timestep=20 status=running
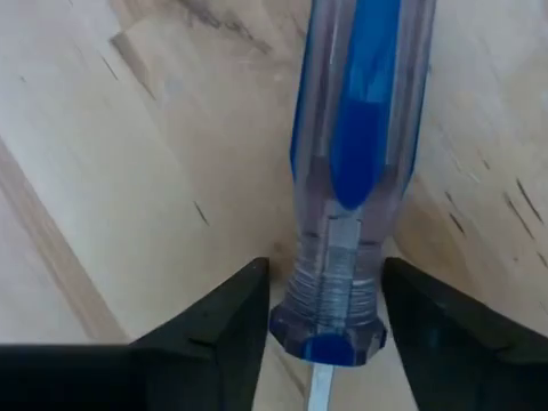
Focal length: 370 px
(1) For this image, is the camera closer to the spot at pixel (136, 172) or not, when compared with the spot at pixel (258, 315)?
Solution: No.
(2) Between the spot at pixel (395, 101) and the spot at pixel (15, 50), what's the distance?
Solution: 4 inches.
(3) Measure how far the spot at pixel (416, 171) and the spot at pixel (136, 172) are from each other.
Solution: 3 inches.
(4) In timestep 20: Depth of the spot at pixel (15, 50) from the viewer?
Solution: 4 inches.
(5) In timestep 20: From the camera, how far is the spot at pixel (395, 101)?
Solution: 3 inches.
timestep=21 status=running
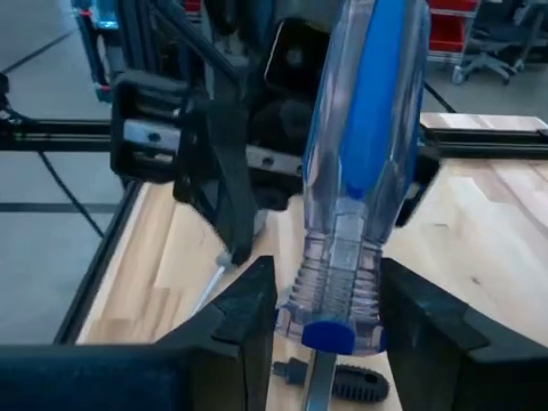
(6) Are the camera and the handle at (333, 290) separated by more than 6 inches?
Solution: No.
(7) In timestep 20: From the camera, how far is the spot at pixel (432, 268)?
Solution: 4 inches.
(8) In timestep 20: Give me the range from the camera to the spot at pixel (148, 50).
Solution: 4 inches.
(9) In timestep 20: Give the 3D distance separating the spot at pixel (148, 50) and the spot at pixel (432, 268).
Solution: 4 inches.
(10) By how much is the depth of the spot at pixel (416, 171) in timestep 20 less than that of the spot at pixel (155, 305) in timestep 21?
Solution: 10 inches.
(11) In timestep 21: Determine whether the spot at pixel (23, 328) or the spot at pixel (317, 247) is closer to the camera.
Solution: The spot at pixel (317, 247).
